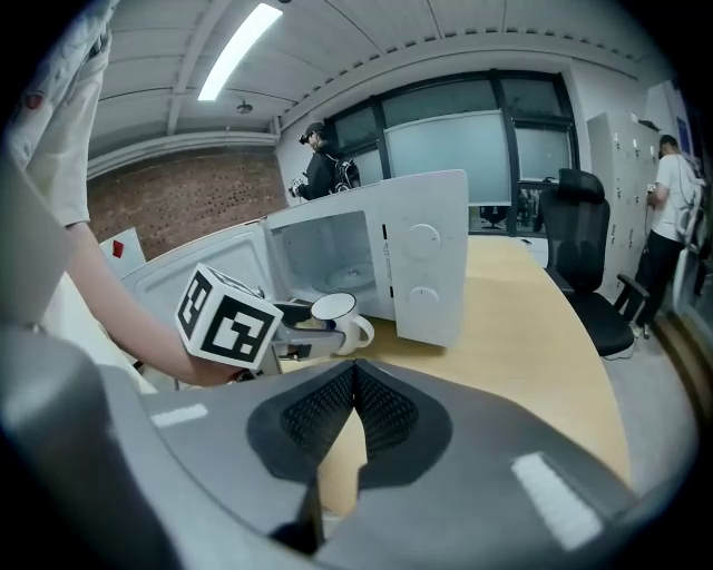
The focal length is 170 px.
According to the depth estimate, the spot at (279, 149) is 253 centimetres from the camera.
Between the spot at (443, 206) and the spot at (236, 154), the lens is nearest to the spot at (443, 206).
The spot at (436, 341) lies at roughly 24 centimetres from the camera.
